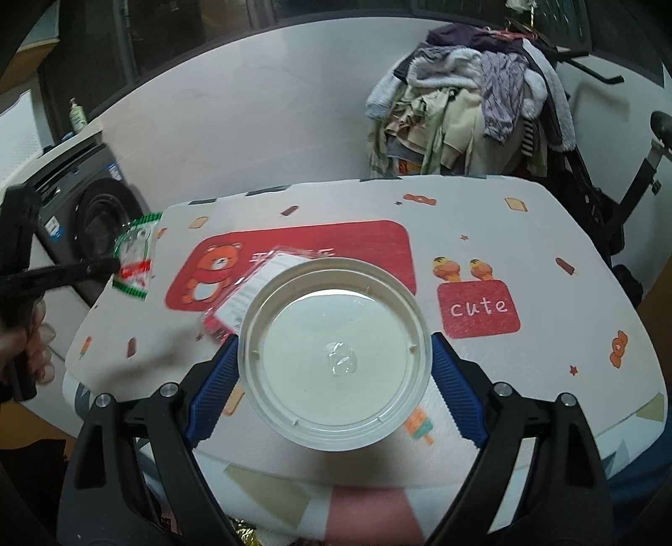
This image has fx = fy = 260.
**Question:** I want to know how far the point at (406, 69) is from the camera.
**Answer:** The depth is 0.671 m.

**Question:** Is it the case that the point at (505, 251) is closer to the camera than the point at (164, 273)?
**Answer:** yes

**Question:** What's the camera's distance to the point at (464, 185)?
**Answer:** Somewhere near 0.448 m.

**Question:** Quick one: depth of the point at (246, 290)?
**Answer:** Roughly 0.317 m from the viewpoint.

**Question:** Could you work out the distance between the point at (164, 273) and the point at (448, 421)?
**Answer:** 0.486 m or so.

**Question:** So how far away from us is the point at (311, 427) in this picture?
**Answer:** Around 0.094 m.

**Question:** For the log: distance between the point at (246, 290) and the point at (311, 427)?
**Answer:** Looks like 0.250 m.

